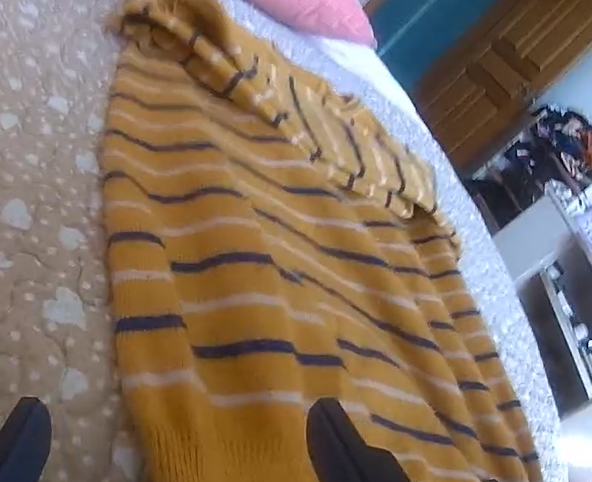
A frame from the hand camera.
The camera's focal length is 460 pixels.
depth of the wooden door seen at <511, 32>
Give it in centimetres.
281.8 cm
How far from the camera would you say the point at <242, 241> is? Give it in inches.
8.3 in
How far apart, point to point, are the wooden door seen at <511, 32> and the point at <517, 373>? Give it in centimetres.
314.7 cm
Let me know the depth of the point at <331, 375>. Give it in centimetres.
19.8 cm
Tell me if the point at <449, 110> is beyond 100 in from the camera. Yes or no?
yes
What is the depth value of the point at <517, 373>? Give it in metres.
0.506 m
